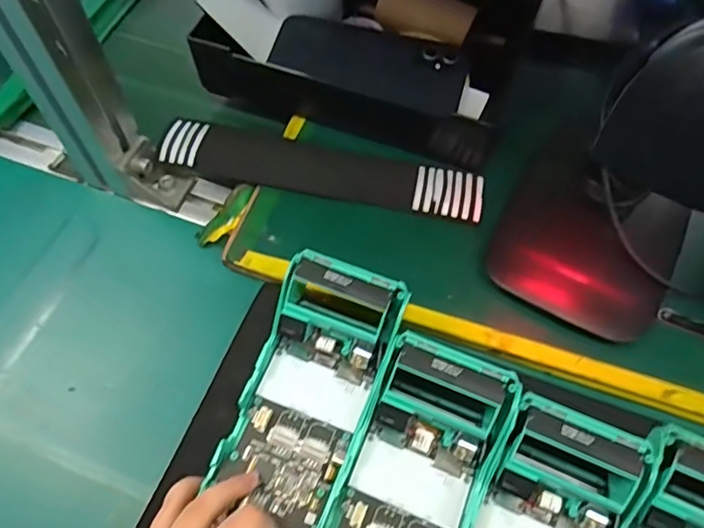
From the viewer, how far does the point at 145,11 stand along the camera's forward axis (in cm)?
57.3

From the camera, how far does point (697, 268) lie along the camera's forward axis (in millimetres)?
378

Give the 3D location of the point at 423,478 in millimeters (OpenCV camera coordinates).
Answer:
(42, 128, 324)

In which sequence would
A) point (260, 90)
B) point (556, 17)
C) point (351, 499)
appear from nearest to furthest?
point (351, 499)
point (260, 90)
point (556, 17)

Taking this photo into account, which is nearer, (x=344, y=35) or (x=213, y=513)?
(x=213, y=513)

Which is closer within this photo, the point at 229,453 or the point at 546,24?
the point at 229,453

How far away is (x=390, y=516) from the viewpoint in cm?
31.4

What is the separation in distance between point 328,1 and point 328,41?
0.159 feet

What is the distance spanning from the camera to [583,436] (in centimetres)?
28.3

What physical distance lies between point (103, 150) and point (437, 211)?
0.856ft

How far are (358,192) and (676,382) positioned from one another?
0.267 meters

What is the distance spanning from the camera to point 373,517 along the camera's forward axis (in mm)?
313

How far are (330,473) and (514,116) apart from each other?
28.9 centimetres

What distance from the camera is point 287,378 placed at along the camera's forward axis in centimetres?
35.2

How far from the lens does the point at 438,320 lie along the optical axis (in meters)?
0.376

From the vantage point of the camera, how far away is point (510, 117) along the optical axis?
1.367 feet

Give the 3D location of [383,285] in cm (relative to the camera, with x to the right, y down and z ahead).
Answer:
(1.9, 1.3, 32.8)

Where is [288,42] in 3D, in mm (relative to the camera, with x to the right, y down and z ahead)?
(-54, -189, 465)

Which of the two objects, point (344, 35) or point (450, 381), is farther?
point (344, 35)

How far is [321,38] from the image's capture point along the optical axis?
47.1 cm

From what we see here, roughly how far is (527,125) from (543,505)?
10.43 inches

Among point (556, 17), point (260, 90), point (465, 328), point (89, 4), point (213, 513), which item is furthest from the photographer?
point (556, 17)

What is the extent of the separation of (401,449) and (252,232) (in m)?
0.187
